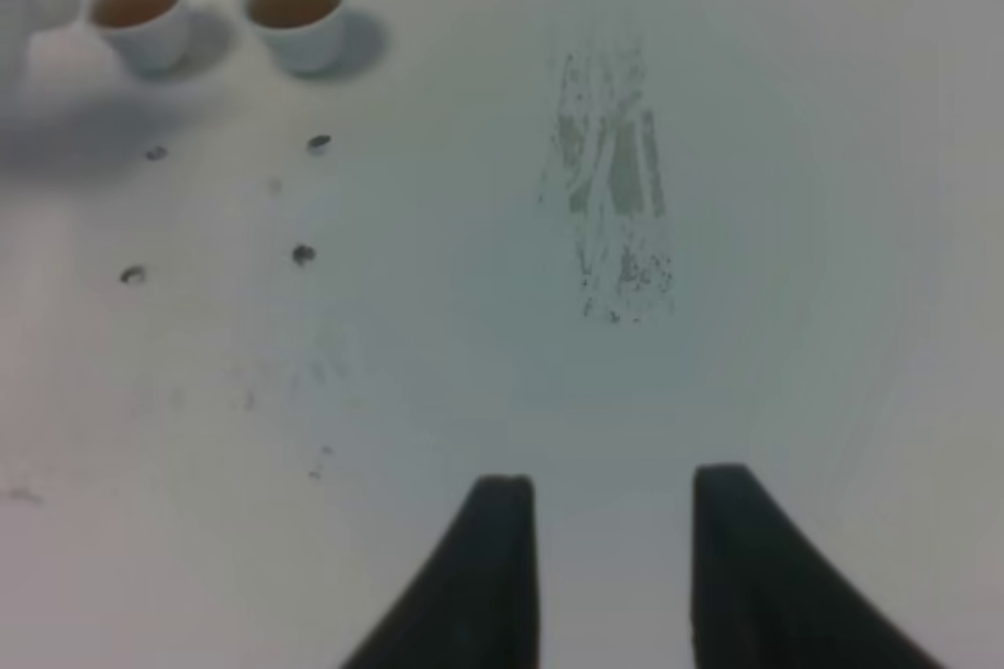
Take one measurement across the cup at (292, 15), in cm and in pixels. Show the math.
Physical span: about 4.8 cm
Opposite edges: (243, 15), (344, 15)
Apparent span = 344 - 243 = 101 px
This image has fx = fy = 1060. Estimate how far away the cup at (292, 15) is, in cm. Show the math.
Distance = focal length * physical span / apparent span = 1060 * 4.8 / 101 = 50.4 cm
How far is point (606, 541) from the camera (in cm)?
36.9
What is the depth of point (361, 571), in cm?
36.8
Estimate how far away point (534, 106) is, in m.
0.51
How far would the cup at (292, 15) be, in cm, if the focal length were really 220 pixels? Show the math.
Distance = focal length * physical span / apparent span = 220 * 4.8 / 101 = 10.5 cm
